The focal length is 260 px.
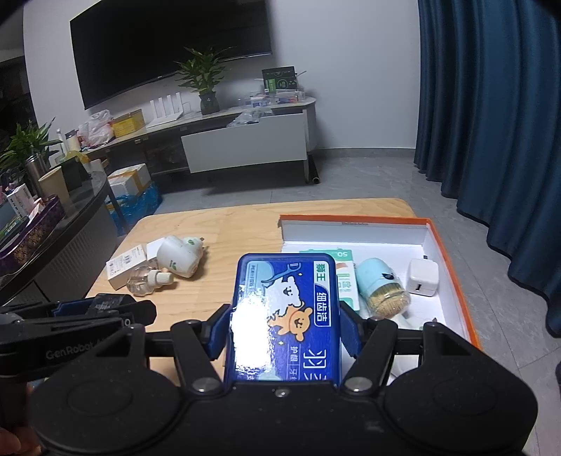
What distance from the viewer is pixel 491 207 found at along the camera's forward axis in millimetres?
884

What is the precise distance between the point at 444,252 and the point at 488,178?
0.940 m

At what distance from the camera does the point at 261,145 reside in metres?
1.144

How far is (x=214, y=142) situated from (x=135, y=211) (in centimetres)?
52.6

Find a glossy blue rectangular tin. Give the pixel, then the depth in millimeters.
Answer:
(285,317), 118 millimeters

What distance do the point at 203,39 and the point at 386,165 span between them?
1341 millimetres

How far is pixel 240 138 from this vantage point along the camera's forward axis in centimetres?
111.9

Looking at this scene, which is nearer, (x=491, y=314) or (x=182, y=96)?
(x=491, y=314)

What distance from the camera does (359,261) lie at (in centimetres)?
35.4

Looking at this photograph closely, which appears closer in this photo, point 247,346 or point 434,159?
point 247,346

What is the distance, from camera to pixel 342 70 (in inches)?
49.48

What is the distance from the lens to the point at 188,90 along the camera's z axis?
1.312 metres

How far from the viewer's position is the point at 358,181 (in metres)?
1.357

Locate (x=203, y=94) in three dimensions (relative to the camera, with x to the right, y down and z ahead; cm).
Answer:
(-42.3, -81.2, 118.7)

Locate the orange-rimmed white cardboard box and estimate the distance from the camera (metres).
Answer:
(431, 252), 0.324 metres

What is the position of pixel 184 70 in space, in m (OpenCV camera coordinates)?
(-0.520, -0.938, 1.098)

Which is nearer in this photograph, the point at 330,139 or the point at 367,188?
the point at 367,188

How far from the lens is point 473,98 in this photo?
2.634 feet

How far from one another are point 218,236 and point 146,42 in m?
1.506
